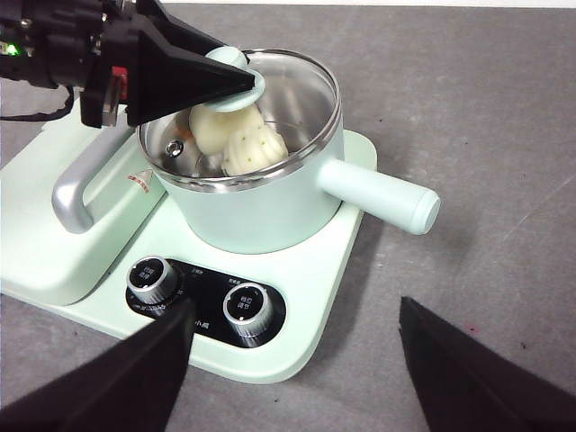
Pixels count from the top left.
Direction check: does moving the long straight green handle to the mint-green cylindrical steamer pot at column 261, row 194 mean going left or right in the image?
=> Left
which way do i move the gripper sideways to get away from the smooth cream block-shaped bun?
=> Right
If you start at the smooth cream block-shaped bun and move toward the long straight green handle in the picture, do you go down or up?
=> Down
i'm wondering: would 7.2 cm forward take the fingertips past the long straight green handle? Answer yes or no.
=> No
Moving the smooth cream block-shaped bun toward the mint-green cylindrical steamer pot at column 261, row 194: up or down, as seen in the picture?
=> Down
